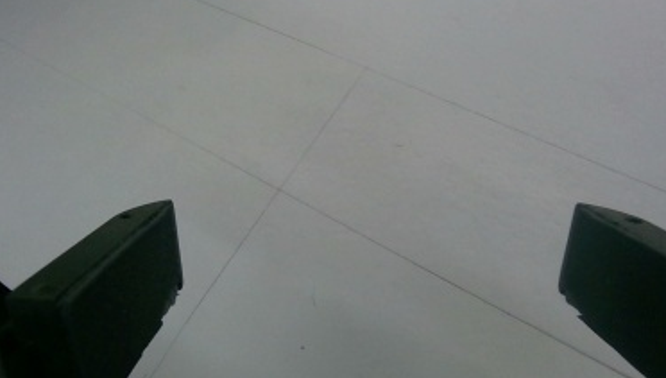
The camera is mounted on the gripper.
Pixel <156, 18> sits 26.1 cm from the camera.
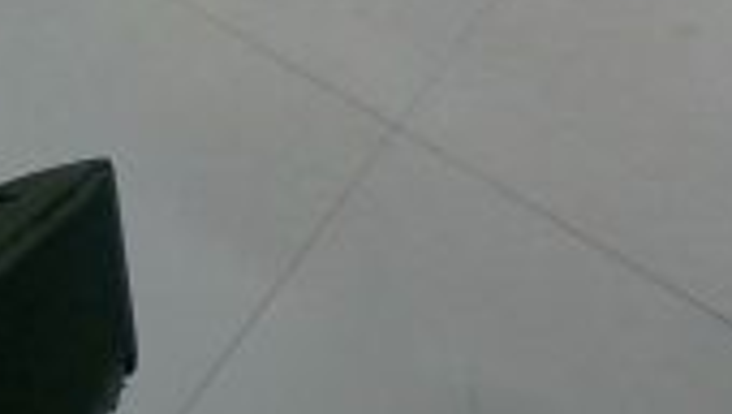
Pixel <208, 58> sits 21.8 cm from the camera.
